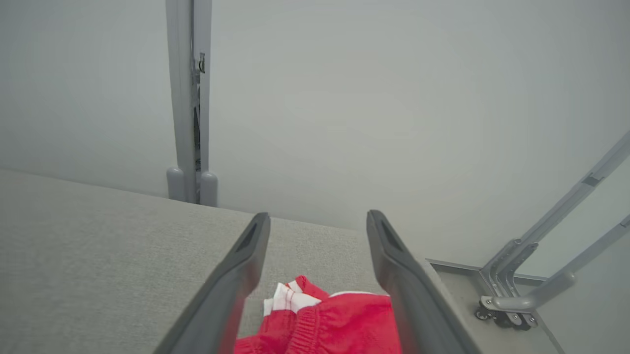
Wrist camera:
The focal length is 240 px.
**Question:** camera distance: point (84, 171) less than point (77, 217)? Return a boolean.
**Answer:** false

**Question:** Using depth, how far is point (77, 217) from point (233, 234)?
**Answer:** 17.9 cm

**Question:** in the picture how much farther away point (133, 205) is than point (86, 293)
**Answer:** 10.9 cm

**Question:** what depth is point (180, 271) at
**Answer:** 24.3 cm

**Question:** Pick the nearer of point (233, 234) and point (149, 328).
**Answer:** point (149, 328)

**Question:** how far between point (149, 328) and point (180, 271)
**Answer:** 5.9 cm

